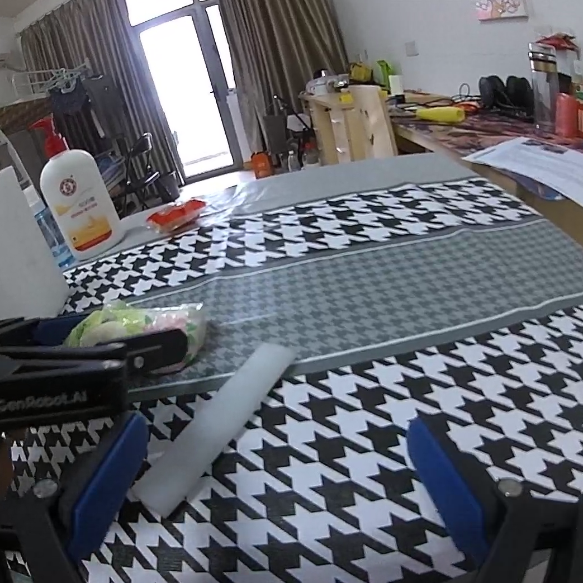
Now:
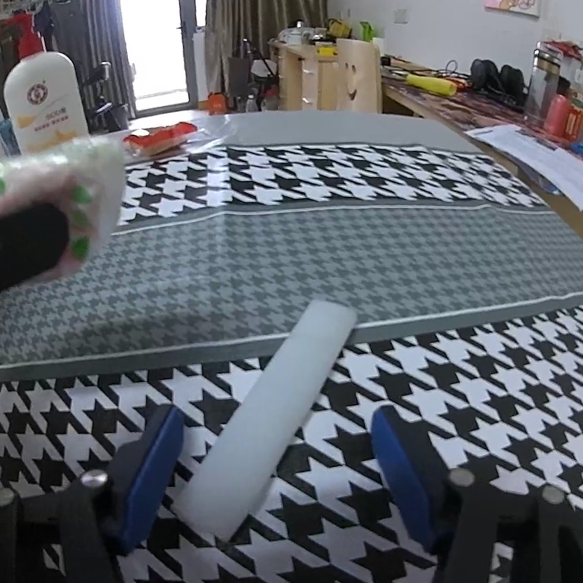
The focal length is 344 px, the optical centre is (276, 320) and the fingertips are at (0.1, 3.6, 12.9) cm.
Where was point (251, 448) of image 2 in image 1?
[192, 456]
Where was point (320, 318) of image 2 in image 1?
[261, 359]
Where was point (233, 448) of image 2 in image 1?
[178, 457]
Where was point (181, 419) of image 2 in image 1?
[148, 435]
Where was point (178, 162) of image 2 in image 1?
[189, 237]
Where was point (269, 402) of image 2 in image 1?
[210, 423]
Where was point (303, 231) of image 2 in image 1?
[275, 286]
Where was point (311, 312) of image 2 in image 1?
[255, 355]
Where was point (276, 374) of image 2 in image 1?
[218, 403]
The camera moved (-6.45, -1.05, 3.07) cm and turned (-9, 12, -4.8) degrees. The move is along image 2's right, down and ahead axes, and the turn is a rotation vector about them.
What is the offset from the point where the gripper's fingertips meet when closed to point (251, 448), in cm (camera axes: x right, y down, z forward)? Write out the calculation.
In image 1: (192, 456)
Lens distortion: large, but it mostly cancels out here
Without the rotation = (192, 456) rotated by (9, -12, 4.8) degrees = (107, 394)
Disparity in x = 107 - 251 = -144 px
Pixels from centre = 107 - 276 = -169 px
Depth = (focal length * move right - pixels from centre * move ahead) / disparity = (344 * (-6.45) - (-169) * 3.07) / (-144) = (-2218.8 - (-518.83)) / (-144) = -1699.97 / (-144) = 11.8 cm
Right of the camera ~ -0.9 cm
Down from the camera ~ 4.6 cm
From the fingertips = (right, down, depth) - fingertips = (-0.9, 4.6, 11.8) - (0.1, 3.6, 12.9) = (-1.0, 1.0, -1.1) cm
Between the fingers? yes
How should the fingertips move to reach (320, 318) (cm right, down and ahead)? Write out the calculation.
In image 1: (261, 359)
Lens distortion: small
Without the rotation = (261, 359) rotated by (9, -12, 4.8) degrees = (186, 301)
Disparity in x = 186 - 320 = -134 px
Pixels from centre = 186 - 276 = -90 px
Depth = (focal length * move right - pixels from centre * move ahead) / disparity = (344 * (-6.45) - (-90) * 3.07) / (-134) = (-2218.8 - (-276.3)) / (-134) = -1942.5 / (-134) = 14.5 cm
Right of the camera = (x - centre x) * depth / focal length = (320 - 276) * 14.5 / 344 = 1.9 cm
Down from the camera = (y - centre y) * depth / focal length = (318 - 320) * 14.5 / 344 = -0.1 cm
From the fingertips = (right, down, depth) - fingertips = (1.9, -0.1, 14.5) - (0.1, 3.6, 12.9) = (1.8, -3.7, 1.6) cm
Between the fingers? no
